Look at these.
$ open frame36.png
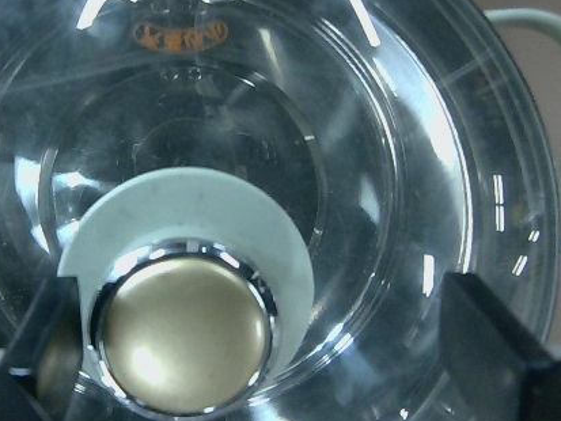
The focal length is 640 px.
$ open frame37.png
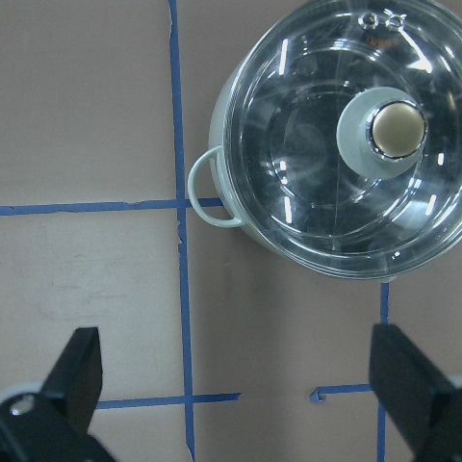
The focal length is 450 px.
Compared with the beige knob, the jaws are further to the left in the image.
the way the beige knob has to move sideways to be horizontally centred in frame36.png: right.
